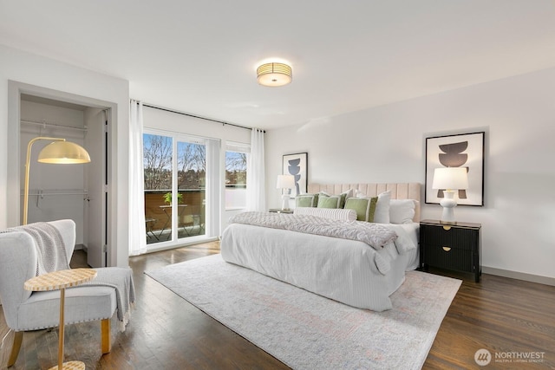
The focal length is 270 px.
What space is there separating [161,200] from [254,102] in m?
2.48

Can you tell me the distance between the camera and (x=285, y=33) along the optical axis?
243 centimetres

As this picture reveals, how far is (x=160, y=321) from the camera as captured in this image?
2.30m

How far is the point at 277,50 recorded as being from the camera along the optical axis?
2.73 meters

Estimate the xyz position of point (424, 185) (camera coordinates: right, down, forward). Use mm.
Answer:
(2248, 0, 4074)

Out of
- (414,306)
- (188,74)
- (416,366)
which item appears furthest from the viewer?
(188,74)

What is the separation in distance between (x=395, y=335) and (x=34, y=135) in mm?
5511

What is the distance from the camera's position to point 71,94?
10.2ft

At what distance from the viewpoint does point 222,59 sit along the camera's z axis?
293 centimetres

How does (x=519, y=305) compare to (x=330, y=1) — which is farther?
(x=519, y=305)

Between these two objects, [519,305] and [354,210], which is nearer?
[519,305]

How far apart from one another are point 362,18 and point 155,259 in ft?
13.7

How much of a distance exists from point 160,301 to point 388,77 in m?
3.71

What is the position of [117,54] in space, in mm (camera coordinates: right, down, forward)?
(-1706, -1396, 2840)

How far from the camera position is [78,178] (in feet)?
15.5

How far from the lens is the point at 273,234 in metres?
3.27

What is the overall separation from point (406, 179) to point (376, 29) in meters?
2.59

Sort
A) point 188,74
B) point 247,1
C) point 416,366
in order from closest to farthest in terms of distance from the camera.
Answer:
point 416,366 < point 247,1 < point 188,74

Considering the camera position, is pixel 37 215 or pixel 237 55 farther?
pixel 37 215

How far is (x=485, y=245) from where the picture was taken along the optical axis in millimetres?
3584

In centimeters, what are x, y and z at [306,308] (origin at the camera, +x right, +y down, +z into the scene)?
(27, 117, 251)

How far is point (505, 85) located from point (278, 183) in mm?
3752

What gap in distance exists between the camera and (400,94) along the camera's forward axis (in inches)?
157
